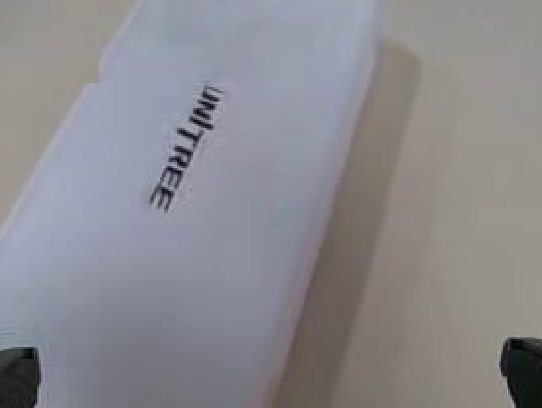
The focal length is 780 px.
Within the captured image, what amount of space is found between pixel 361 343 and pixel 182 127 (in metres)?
0.069

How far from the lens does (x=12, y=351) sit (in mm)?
98

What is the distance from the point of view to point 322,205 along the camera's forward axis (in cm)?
18.9

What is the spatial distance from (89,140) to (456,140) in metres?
0.105

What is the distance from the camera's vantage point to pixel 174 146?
191 millimetres

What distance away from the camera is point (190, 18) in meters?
0.225

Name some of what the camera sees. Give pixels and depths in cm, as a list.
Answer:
- box (196,274): 16.9 cm

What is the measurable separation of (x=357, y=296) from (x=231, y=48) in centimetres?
7.6

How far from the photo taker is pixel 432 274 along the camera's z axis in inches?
7.86

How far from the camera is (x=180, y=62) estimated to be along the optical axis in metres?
0.212

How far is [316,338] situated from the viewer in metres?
0.184

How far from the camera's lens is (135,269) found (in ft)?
0.551

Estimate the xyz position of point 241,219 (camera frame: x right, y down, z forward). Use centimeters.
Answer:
(-0.7, 0.4, 18.0)

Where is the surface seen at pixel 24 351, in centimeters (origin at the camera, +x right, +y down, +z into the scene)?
(-3.2, 1.9, 9.8)

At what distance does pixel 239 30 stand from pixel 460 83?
71 mm
